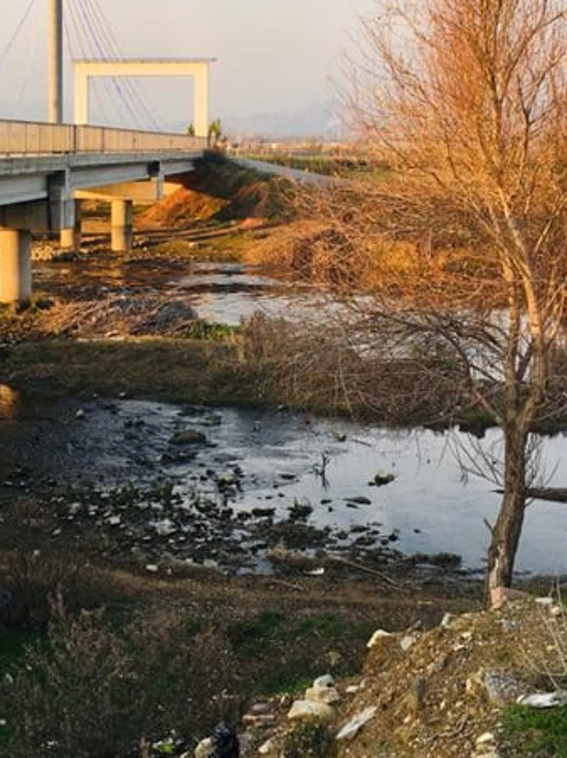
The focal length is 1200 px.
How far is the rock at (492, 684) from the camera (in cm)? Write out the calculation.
Edges: (470, 673), (521, 699)
Actual span ≈ 32.9 cm
Apparent span = √((521 − 470)² + (699 − 673)²) = 57 px
Depth = focal length × actual span / apparent span = 1200 × 32.9 / 57 = 692.6 cm
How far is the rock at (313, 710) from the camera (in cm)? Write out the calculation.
Edges: (289, 710), (334, 710)
Actual span ≈ 30.8 cm
Apparent span = 334 − 289 = 45 px
Depth = focal length × actual span / apparent span = 1200 × 30.8 / 45 = 821.3 cm
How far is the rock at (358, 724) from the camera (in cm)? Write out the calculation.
Edges: (339, 740), (374, 706)
Actual span ≈ 30.4 cm
Apparent span = √((374 − 339)² + (740 − 706)²) = 49 px
Depth = focal length × actual span / apparent span = 1200 × 30.4 / 49 = 744.5 cm
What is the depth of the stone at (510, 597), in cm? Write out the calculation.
Edges: (490, 604), (531, 596)
Actual span ≈ 35.1 cm
Apparent span = √((531 − 490)² + (604 − 596)²) = 42 px
Depth = focal length × actual span / apparent span = 1200 × 35.1 / 42 = 1002.9 cm
